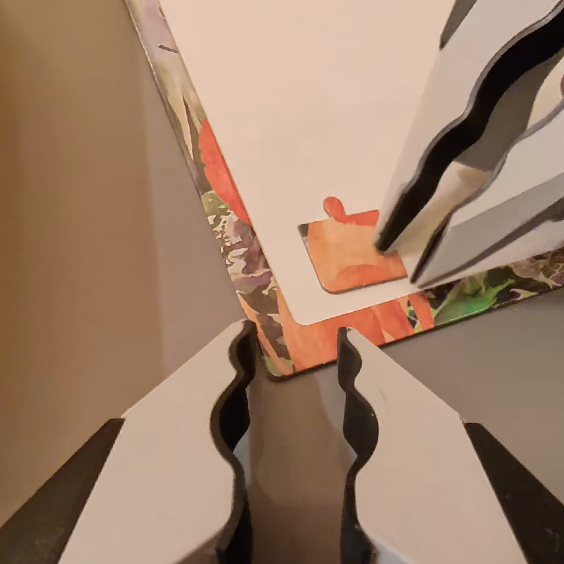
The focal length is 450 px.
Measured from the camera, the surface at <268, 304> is seven inches away.
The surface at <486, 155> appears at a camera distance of seven inches.
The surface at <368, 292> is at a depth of seven inches.
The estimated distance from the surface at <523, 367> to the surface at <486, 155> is three inches.
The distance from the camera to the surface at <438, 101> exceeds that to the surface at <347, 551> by two inches.
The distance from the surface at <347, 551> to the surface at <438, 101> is six inches.
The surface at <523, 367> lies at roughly six inches from the camera.
